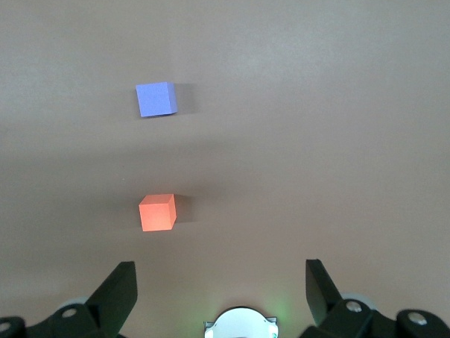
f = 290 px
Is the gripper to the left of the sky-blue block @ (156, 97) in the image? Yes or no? No
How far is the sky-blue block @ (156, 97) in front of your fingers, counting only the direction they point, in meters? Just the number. 0.400
